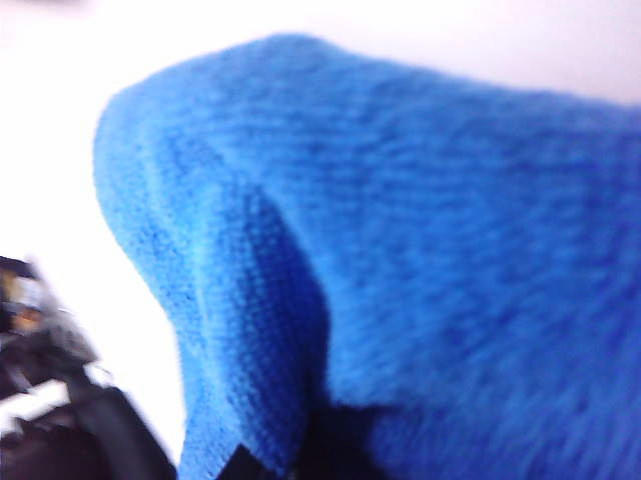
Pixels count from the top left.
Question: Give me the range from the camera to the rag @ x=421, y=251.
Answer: Around 75 millimeters.

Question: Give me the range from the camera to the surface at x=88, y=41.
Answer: Around 167 millimeters.

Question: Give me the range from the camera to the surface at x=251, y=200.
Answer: Around 75 millimeters.

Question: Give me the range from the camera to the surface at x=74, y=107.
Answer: Around 201 millimeters.

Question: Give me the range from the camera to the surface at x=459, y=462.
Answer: Around 82 millimeters.

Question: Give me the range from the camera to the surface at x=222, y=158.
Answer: Around 78 millimeters.

